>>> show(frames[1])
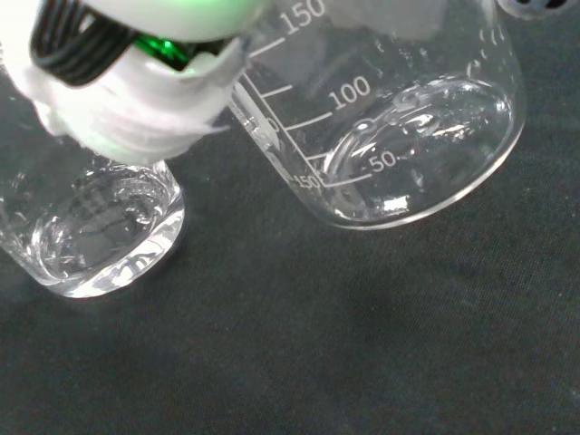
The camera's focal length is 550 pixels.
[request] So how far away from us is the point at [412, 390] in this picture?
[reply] Approx. 15.0 cm
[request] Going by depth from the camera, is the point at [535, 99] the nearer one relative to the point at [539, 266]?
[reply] Nope
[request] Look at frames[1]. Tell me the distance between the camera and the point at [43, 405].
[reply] Approx. 17.7 cm
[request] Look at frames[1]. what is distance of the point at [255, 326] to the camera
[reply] Approx. 17.7 cm
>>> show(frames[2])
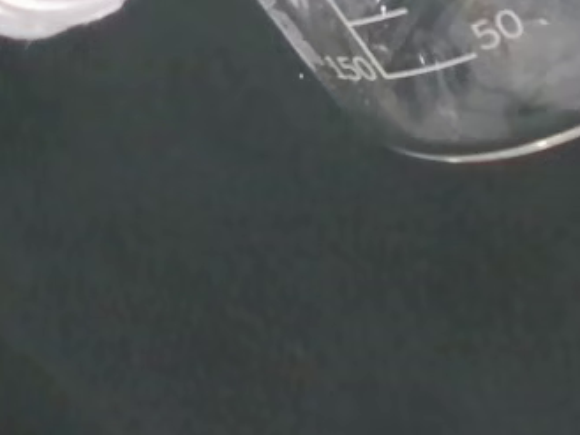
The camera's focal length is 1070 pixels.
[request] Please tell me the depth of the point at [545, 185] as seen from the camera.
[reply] Approx. 34.8 cm
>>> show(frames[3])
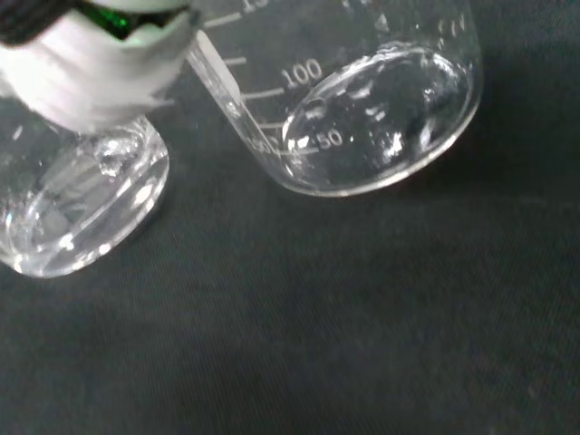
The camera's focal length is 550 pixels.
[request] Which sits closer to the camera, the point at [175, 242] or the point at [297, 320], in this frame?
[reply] The point at [297, 320]
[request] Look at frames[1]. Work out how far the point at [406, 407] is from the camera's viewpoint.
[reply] Approx. 14.7 cm
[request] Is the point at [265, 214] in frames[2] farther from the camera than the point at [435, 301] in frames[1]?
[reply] Yep
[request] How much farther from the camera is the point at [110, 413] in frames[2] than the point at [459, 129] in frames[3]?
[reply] 13.7 cm
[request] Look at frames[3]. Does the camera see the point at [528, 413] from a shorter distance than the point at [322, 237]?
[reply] Yep
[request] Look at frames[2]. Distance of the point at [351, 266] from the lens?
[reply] Approx. 31.1 cm
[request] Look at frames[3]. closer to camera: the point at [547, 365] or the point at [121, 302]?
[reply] The point at [547, 365]
